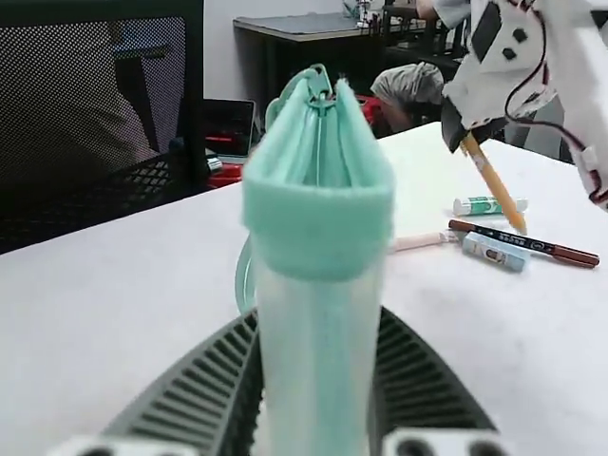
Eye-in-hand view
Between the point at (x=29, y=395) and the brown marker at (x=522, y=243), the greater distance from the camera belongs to the brown marker at (x=522, y=243).
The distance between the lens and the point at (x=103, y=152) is sixty-six centimetres.
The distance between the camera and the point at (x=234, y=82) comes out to two hundred fifteen centimetres.
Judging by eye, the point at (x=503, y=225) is forty-two centimetres from the camera.
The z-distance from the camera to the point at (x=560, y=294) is thirty-three centimetres.
